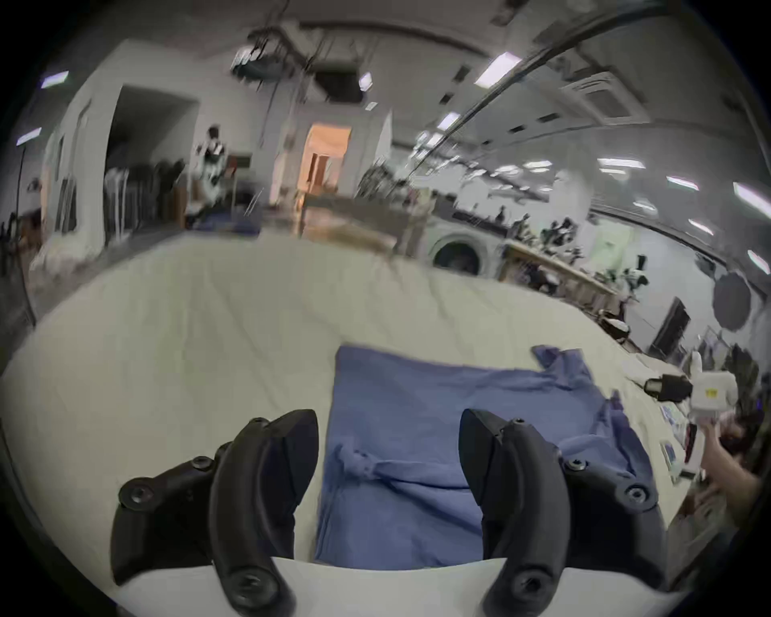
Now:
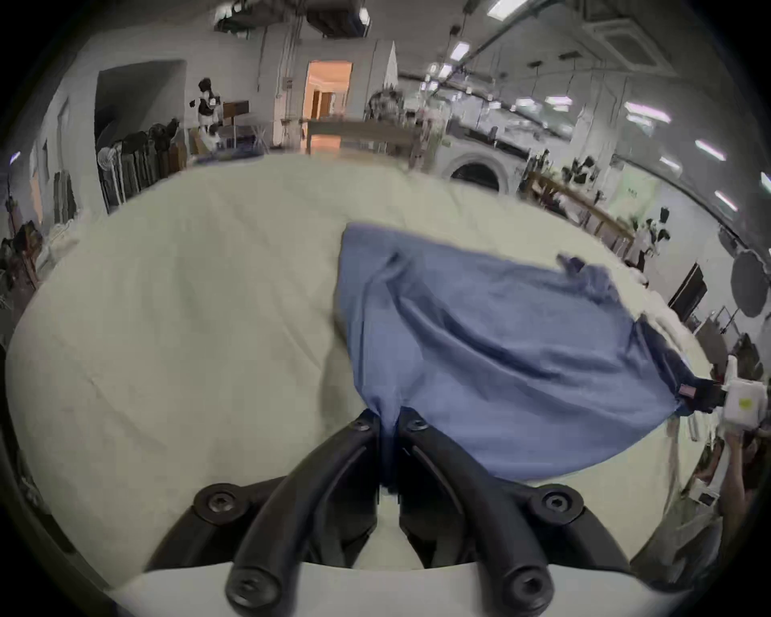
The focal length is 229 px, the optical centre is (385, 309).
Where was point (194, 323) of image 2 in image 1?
[206, 440]
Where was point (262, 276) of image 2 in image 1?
[264, 400]
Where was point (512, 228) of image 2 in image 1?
[490, 324]
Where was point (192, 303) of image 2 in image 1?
[201, 418]
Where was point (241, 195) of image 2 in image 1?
[237, 289]
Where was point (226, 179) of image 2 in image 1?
[222, 261]
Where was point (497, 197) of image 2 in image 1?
[477, 287]
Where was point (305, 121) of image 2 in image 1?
[301, 193]
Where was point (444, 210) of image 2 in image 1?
[427, 313]
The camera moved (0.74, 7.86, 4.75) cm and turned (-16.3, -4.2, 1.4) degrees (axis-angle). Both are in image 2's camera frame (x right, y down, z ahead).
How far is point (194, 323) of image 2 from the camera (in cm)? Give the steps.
Same point in image 1: (206, 440)
Lens distortion: too large to triangulate
Depth by eye: about 17.3 cm
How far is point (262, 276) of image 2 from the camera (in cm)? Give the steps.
Same point in image 1: (264, 400)
Lens distortion: too large to triangulate
Depth by eye: about 22.9 cm
